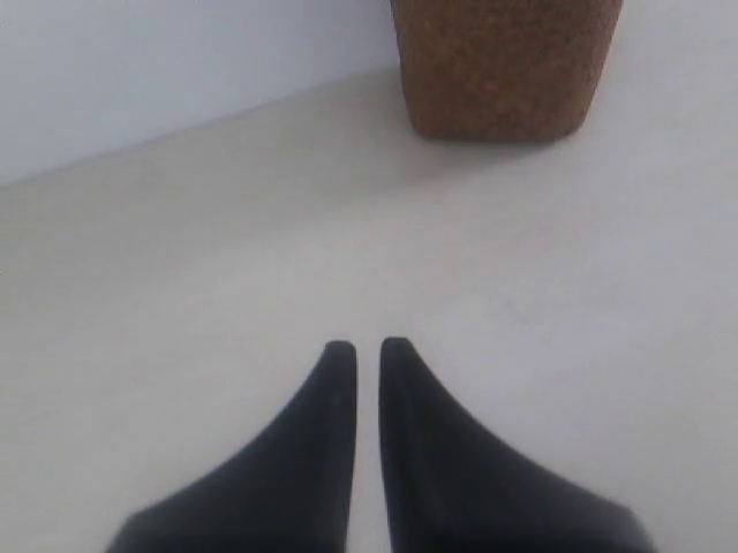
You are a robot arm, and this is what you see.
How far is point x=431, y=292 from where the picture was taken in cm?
44.9

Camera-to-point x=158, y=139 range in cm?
63.0

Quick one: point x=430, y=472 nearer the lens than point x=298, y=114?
yep

